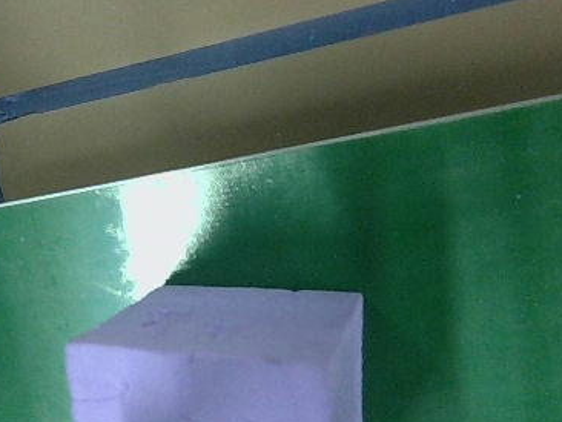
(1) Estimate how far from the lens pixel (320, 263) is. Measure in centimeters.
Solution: 19.7
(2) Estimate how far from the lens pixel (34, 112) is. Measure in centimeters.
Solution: 28.8
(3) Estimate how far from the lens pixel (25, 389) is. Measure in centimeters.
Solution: 22.2
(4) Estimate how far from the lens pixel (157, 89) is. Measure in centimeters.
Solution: 27.6
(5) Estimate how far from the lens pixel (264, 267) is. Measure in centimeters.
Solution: 20.0
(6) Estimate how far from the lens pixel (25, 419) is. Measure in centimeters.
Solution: 22.3
